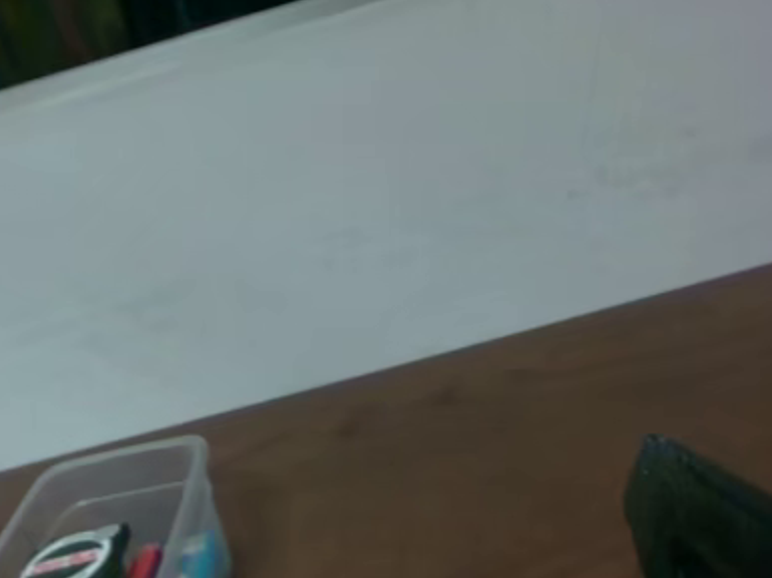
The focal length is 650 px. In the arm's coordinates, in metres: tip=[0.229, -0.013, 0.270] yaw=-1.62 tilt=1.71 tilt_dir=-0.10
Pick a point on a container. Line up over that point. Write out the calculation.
Container: at (139, 486)
Going straight down, the gripper lands: below the picture
Offset right in the picture ≈ -0.189 m
Offset up in the picture ≈ 0.320 m
Picture right, in the arm's axes = (cos(yaw), sin(yaw)) = (cos(-1.62), sin(-1.62)) = (-0.049, -0.999)
Picture up, in the arm's axes = (-sin(yaw), cos(yaw)) = (0.999, -0.049)
Move = offset right * picture right + offset up * picture up = -0.189 * (-0.049, -0.999) + 0.320 * (0.999, -0.049) = (0.329, 0.173) m
Goal = tip + move = (0.229, -0.013) + (0.329, 0.173) = (0.558, 0.160) m
Length of the move = sqrt(0.329^2 + 0.173^2) = 0.372 m
Already lined up (within 0.02 m)? 0.372 >= 0.02, so no
